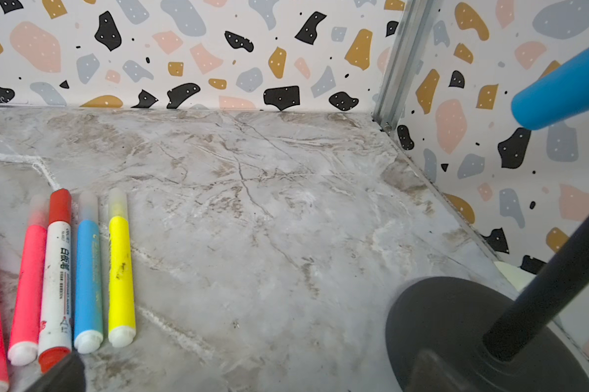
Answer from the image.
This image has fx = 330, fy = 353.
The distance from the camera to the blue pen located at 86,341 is 19.1 centimetres.
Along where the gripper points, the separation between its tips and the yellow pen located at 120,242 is 13.7 centimetres.
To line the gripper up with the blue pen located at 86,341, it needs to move 9.5 centimetres left.
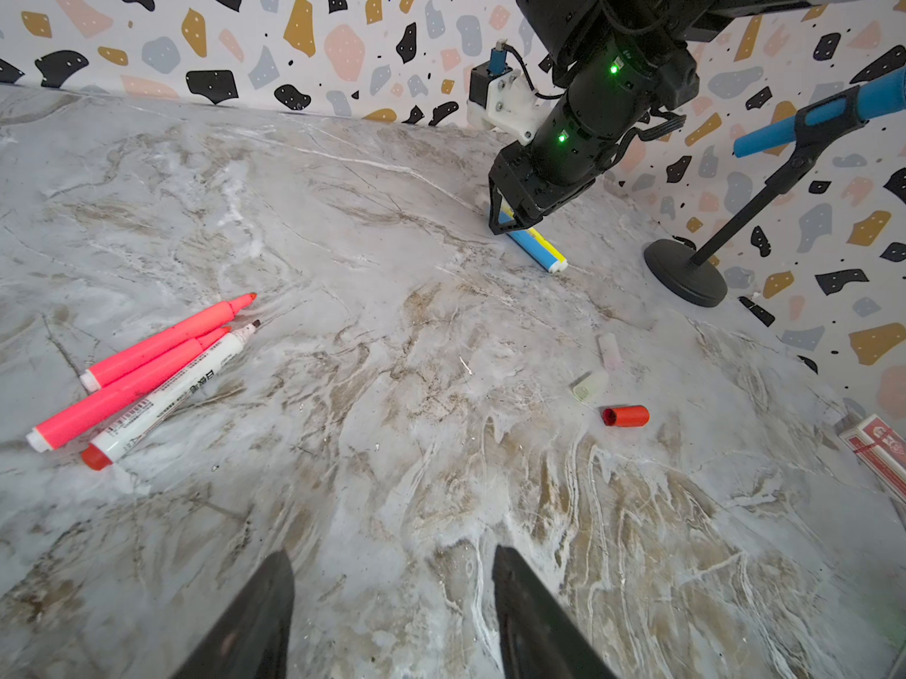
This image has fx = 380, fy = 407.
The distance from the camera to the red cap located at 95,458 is 20.2 centimetres.
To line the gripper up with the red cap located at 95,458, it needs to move 16.0 centimetres left.
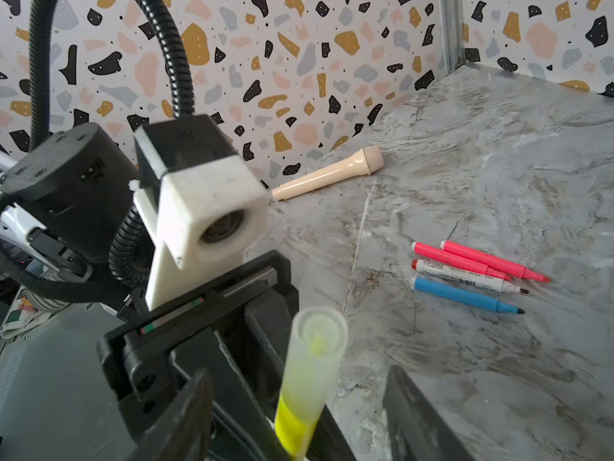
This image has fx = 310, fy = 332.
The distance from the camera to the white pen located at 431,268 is 40.5 centimetres.
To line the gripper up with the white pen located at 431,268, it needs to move 17.2 centimetres right.
